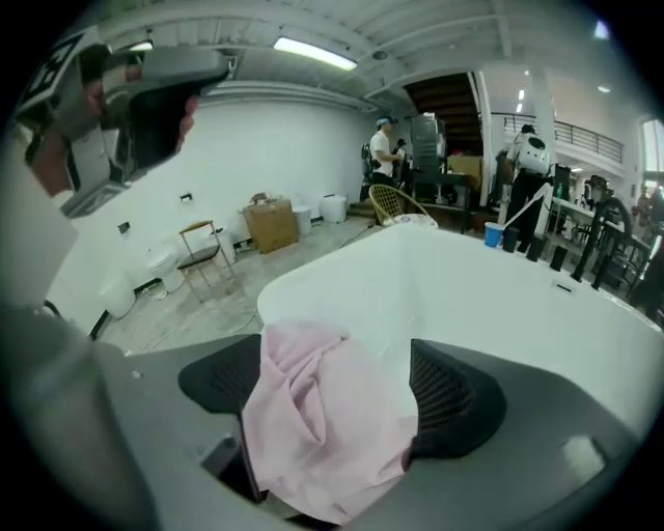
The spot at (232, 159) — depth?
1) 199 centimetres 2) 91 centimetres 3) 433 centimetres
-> 1
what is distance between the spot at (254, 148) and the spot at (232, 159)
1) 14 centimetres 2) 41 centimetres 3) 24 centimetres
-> 2
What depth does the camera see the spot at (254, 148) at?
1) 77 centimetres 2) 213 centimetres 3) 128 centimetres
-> 2
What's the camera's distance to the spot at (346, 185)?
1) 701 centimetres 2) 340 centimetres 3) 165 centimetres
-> 2
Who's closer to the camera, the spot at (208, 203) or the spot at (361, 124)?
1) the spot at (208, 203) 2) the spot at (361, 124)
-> 1
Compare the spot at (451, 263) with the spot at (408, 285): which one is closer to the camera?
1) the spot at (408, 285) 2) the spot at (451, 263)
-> 2
